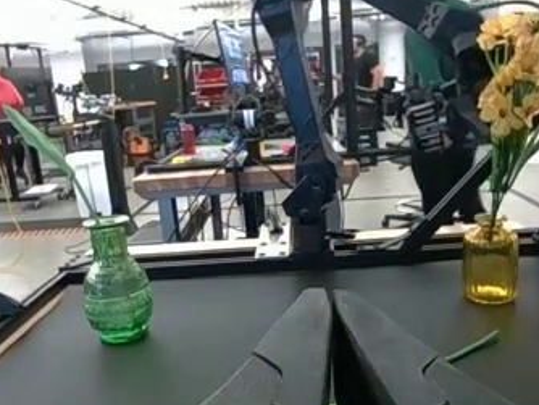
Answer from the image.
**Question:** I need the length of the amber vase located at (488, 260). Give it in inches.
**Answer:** The longest side of the amber vase located at (488, 260) is approximately 4.0 inches.

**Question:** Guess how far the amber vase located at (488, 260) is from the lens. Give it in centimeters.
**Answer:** The camera sees the amber vase located at (488, 260) at a depth of 59.0 centimeters.

